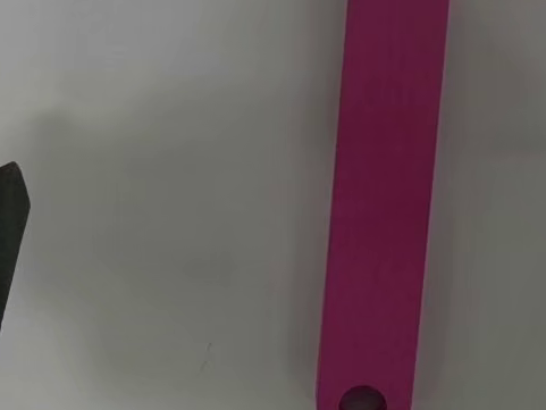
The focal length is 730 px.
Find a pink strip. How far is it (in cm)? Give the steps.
Pixel: (388, 123)
Opposite edges: (337, 127), (437, 135)
Size in pixels = √((437 - 337)² + (135 - 127)²) = 100 px
Physical size ≈ 1.8 cm
Depth = focal length × physical size / size in pixels = 730 × 1.8 / 100 = 13.1 cm
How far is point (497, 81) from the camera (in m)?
0.14
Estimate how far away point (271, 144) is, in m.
0.15
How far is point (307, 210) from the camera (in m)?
0.15
